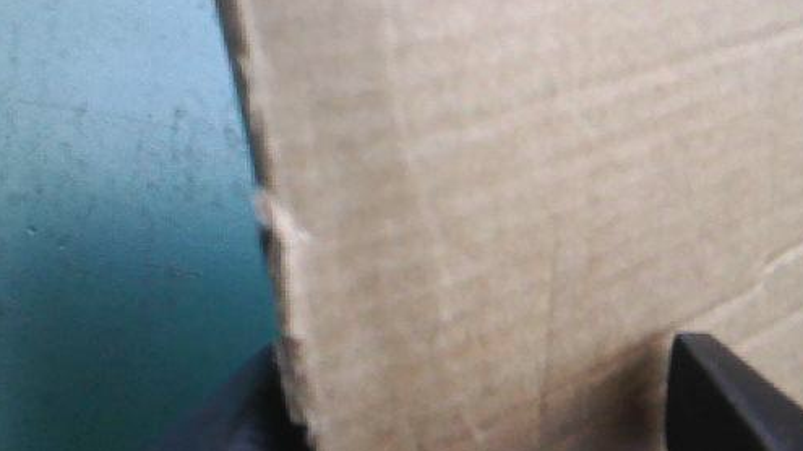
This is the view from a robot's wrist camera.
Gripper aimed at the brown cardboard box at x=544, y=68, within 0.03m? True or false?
false
